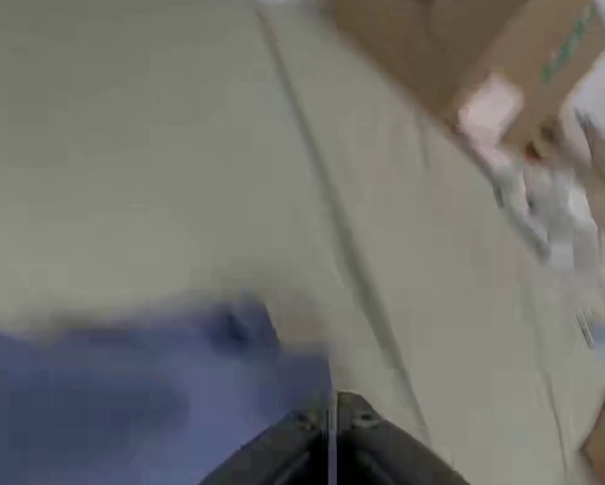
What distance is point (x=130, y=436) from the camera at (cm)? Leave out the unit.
18.0
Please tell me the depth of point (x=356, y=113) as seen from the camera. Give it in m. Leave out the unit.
0.641
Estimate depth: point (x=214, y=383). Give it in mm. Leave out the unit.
232
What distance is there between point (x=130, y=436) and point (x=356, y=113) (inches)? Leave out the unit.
24.4
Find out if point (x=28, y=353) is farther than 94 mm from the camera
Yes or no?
Yes.
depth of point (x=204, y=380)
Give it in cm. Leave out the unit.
22.9
